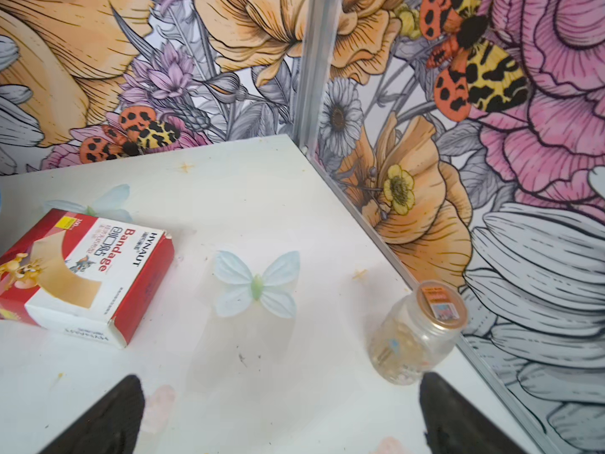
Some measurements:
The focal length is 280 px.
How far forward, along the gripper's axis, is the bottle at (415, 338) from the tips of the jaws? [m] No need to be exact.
0.10 m
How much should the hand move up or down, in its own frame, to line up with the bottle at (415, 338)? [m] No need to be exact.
0.08 m down
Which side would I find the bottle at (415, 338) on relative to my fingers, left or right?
Right
